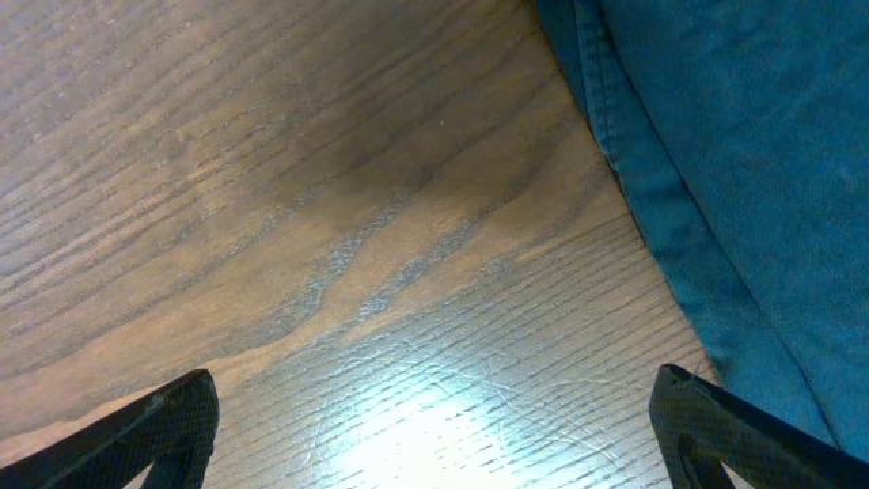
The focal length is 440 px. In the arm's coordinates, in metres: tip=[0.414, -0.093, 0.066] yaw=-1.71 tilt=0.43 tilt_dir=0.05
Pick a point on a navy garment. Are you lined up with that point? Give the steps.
Navy garment: pixel (720, 83)
Spot straight below the gripper: (448, 331)
Offset right in the picture ≈ 0.095 m
Offset up in the picture ≈ 0.091 m
Picture right, in the arm's axes = (cos(yaw), sin(yaw)) = (cos(-1.71), sin(-1.71)) = (-0.139, -0.990)
Picture up, in the arm's axes = (-sin(yaw), cos(yaw)) = (0.990, -0.139)
Move = offset right × picture right + offset up × picture up = 0.095 × (-0.139, -0.990) + 0.091 × (0.990, -0.139) = (0.077, -0.107) m
New position = tip + move = (0.414, -0.093) + (0.077, -0.107) = (0.491, -0.200) m
Distance to move = √(0.077² + (-0.107)²) = 0.132 m
Lined up (within 0.02 m)? 0.132 ≥ 0.02, so no
